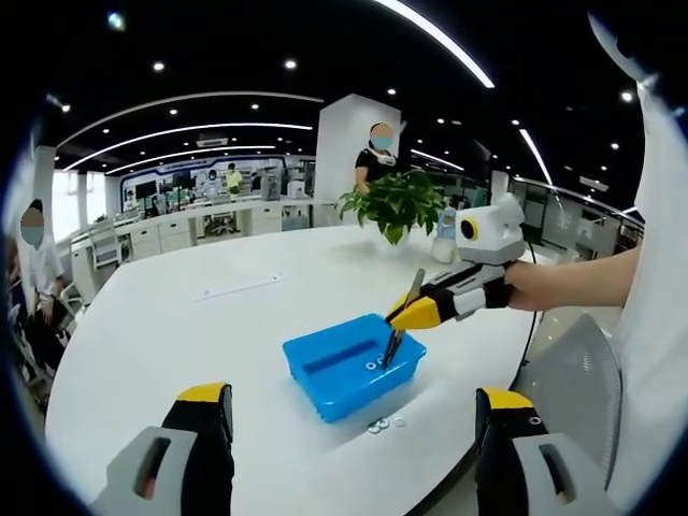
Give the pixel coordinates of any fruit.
I don't see any fruit in this image.

